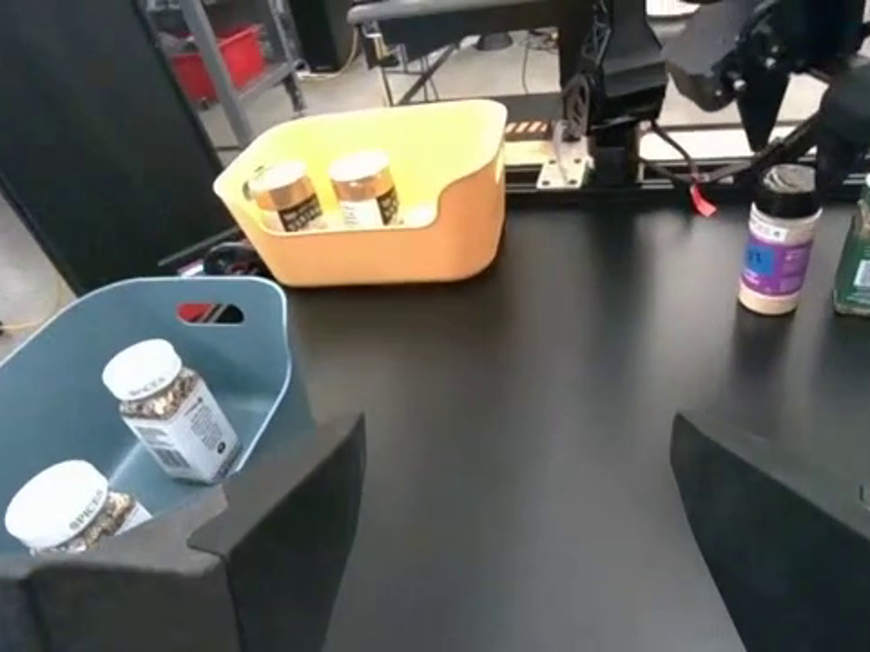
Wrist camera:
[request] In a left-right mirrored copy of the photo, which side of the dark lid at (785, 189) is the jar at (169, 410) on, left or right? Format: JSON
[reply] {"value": "right"}
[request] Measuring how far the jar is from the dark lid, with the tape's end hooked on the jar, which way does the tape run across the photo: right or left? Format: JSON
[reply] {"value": "right"}
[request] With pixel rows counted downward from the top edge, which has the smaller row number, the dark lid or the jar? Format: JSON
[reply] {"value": "the dark lid"}
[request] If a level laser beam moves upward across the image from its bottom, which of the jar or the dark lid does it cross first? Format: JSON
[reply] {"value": "the jar"}
